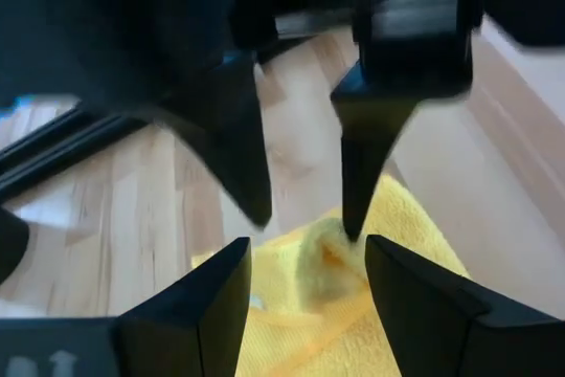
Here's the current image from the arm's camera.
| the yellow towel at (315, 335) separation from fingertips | 0.101 m. |
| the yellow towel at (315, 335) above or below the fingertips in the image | Below. |
